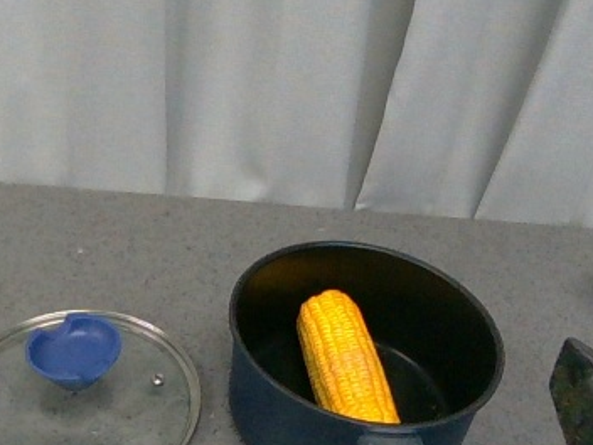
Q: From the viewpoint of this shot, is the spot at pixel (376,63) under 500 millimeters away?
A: No
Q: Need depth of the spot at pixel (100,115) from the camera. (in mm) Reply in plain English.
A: 644 millimeters from the camera.
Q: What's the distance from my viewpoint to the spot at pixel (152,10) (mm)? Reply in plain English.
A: Close to 595 millimeters.
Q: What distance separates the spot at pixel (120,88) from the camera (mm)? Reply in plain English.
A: 630 millimeters, roughly.
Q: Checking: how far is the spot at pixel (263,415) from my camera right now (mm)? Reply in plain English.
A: Around 400 millimeters.
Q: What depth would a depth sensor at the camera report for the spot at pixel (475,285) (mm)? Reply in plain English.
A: That's 641 millimeters.
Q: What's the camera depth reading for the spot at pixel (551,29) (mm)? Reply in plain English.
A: It's 635 millimeters away.
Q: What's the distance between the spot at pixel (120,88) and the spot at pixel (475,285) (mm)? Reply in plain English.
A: Around 380 millimeters.
